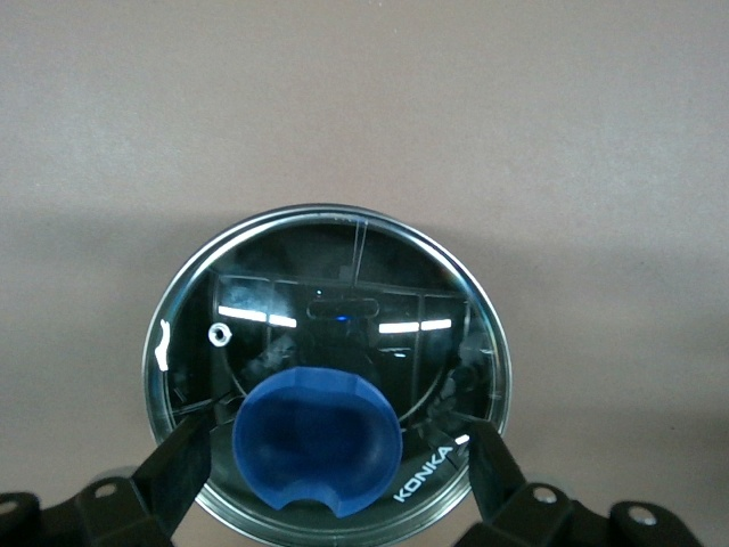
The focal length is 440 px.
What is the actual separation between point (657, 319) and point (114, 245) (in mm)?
355

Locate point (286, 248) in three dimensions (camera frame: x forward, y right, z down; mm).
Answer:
(204, -38, -14)

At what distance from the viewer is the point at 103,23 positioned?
25.9cm

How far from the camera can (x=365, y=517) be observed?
0.22 meters

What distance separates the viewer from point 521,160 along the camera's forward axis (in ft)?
0.89

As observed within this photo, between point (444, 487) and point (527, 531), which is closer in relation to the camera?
point (527, 531)

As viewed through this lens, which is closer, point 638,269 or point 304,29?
point 304,29

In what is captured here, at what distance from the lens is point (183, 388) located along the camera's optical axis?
0.21 m

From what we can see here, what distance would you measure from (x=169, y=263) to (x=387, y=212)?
14.3 centimetres

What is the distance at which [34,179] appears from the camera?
0.27m

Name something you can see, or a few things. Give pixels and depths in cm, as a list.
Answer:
- blue knob [317,439]: 16.0 cm

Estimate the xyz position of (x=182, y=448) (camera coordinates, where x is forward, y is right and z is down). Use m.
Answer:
(0.128, -0.054, 0.050)

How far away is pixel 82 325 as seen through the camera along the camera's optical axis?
0.29 m

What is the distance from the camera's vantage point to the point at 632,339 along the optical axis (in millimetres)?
289

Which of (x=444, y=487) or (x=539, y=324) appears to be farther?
(x=539, y=324)

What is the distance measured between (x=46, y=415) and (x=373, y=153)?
28.2 cm

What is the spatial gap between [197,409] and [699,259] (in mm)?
313

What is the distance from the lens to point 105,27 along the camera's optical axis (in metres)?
0.26
